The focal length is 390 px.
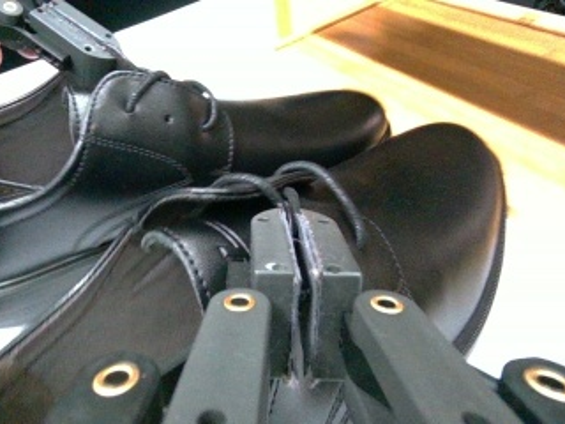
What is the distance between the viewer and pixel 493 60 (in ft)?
1.128

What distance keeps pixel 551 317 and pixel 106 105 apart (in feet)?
0.741

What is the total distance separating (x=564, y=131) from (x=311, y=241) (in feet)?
0.886

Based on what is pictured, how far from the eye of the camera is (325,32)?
1.366 feet

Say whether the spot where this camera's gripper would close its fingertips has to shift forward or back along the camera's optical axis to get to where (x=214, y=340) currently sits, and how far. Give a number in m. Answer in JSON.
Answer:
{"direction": "back", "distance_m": 0.055}

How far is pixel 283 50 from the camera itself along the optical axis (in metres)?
0.404

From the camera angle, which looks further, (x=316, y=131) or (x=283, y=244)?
(x=316, y=131)

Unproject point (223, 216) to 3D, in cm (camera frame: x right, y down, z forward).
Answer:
(-2.0, 0.1, 12.6)

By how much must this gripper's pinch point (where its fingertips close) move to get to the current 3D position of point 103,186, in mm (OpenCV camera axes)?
(-77, -17, 46)

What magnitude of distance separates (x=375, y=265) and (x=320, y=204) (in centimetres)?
3.5

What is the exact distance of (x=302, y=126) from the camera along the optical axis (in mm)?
230

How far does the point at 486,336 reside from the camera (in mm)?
191

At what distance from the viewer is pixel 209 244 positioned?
10.6 centimetres

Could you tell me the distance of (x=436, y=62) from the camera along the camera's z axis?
352 mm

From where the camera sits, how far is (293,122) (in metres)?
0.229

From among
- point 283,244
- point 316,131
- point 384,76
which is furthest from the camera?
point 384,76

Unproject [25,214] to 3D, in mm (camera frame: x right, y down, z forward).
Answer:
(-102, 1, 144)

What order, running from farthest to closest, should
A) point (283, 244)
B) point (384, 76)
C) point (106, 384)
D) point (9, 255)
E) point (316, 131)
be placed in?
point (384, 76)
point (316, 131)
point (9, 255)
point (283, 244)
point (106, 384)

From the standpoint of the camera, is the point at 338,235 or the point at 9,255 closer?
the point at 338,235

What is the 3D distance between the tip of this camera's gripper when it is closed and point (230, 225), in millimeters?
18

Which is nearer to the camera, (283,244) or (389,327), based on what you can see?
(389,327)

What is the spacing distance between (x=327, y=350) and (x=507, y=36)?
1.303 feet

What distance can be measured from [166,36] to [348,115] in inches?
13.33

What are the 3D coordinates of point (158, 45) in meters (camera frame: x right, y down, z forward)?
(-0.154, -0.206, 0.462)

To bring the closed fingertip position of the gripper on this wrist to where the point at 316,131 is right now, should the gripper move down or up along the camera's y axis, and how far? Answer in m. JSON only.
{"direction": "up", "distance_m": 0.054}

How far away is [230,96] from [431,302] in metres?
0.290

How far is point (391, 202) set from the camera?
15.9cm
